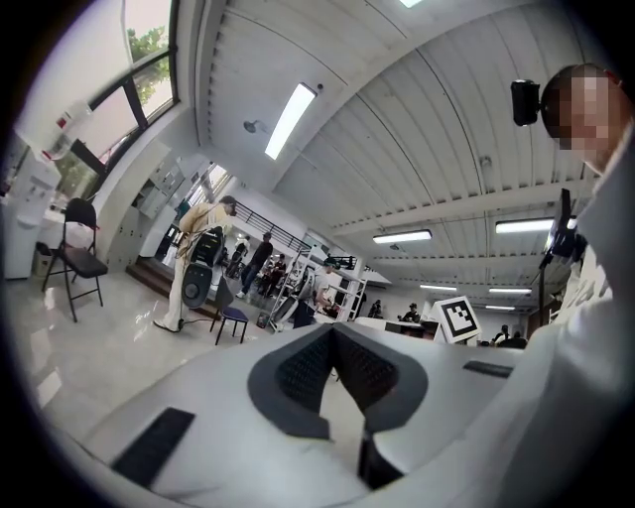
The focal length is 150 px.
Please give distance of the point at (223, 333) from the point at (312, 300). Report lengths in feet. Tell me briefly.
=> They're about 4.5 feet apart.
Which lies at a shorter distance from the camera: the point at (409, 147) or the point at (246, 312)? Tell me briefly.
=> That would be the point at (409, 147).
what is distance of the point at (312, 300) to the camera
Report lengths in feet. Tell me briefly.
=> 6.6 feet or so.
